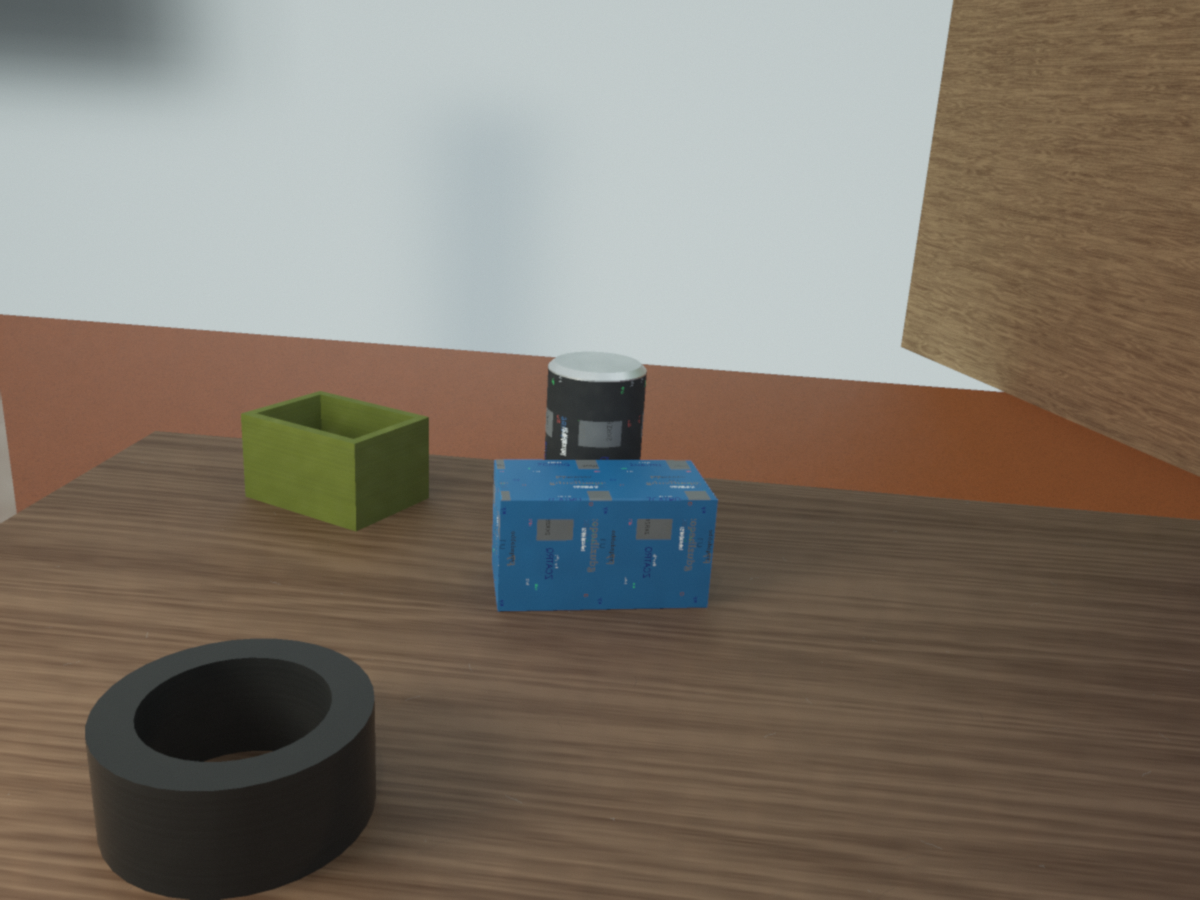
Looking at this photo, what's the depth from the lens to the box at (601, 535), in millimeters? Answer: 607 millimeters
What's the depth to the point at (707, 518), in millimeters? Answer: 613 millimeters
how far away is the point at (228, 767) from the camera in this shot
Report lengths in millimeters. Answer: 386 millimeters
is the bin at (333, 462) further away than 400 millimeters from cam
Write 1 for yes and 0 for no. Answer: 1
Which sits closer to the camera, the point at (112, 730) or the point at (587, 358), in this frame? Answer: the point at (112, 730)
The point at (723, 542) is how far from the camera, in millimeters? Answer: 730 millimeters
